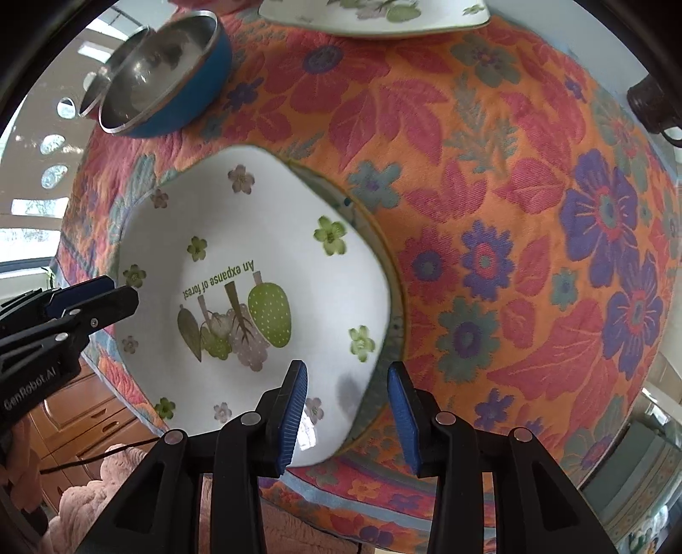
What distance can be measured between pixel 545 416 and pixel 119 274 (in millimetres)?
312

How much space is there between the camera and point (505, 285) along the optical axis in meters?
0.141

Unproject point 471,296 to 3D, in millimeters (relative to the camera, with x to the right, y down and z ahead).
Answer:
(77, -4, 146)

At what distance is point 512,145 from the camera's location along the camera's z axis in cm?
12.6

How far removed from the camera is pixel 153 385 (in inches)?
5.24

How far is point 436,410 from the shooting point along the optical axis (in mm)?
82

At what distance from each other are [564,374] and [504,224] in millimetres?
117

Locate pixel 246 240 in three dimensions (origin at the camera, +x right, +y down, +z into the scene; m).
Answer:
(-0.054, -0.035, 0.138)

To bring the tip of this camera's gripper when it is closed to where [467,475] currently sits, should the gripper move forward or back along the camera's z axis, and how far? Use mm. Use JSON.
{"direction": "back", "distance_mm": 78}

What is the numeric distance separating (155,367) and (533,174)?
11.01 inches

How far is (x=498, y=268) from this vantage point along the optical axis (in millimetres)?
140

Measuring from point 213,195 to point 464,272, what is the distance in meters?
0.151

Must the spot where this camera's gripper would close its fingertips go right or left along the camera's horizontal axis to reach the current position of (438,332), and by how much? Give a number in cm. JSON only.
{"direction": "right", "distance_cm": 5.7}

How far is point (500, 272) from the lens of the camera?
14.1 centimetres

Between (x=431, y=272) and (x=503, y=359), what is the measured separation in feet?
0.246

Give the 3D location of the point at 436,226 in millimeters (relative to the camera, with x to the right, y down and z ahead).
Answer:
(55, -45, 145)

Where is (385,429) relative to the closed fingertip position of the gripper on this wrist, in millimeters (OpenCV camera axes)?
(28, 49, 35)

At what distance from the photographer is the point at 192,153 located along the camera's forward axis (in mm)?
164

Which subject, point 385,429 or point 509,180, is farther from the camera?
point 385,429

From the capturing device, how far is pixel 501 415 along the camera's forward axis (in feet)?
0.495

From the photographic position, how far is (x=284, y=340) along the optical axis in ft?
0.466

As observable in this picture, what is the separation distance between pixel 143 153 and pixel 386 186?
0.777ft

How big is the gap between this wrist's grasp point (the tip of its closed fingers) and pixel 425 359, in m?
0.056

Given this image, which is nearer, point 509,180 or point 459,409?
point 509,180
